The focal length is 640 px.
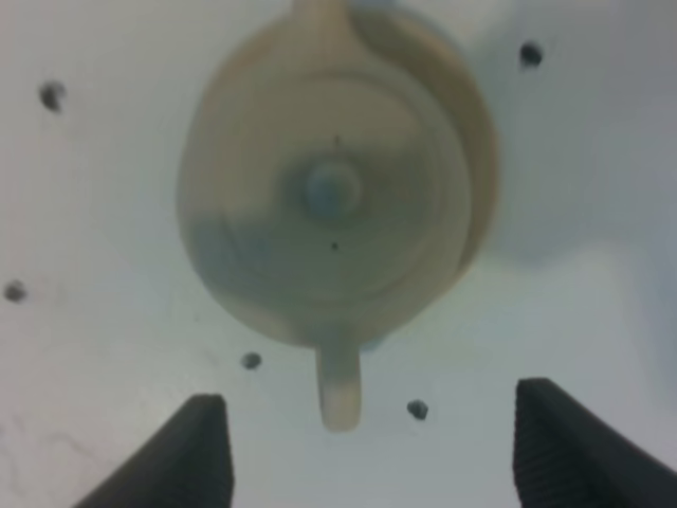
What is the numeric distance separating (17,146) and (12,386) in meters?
0.088

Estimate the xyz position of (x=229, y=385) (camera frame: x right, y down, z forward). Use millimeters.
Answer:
(-42, 50, 245)

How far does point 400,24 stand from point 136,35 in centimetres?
9.1

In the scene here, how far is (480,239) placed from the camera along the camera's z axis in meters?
0.245

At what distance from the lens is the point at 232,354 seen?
0.799ft

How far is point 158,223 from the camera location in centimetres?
23.3

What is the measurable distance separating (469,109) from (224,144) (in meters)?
0.091

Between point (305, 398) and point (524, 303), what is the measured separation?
0.092m

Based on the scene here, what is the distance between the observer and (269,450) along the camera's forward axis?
0.250m

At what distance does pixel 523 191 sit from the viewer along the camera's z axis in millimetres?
248

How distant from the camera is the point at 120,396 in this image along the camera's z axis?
24.3 cm

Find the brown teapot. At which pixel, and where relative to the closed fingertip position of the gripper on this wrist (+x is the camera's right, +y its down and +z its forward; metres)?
[333,201], offset (-0.005, -0.049, 0.104)

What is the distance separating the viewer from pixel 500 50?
0.240 meters

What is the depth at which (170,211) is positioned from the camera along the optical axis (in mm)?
231

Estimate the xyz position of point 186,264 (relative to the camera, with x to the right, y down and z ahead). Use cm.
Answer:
(-5.6, 0.3, 23.6)
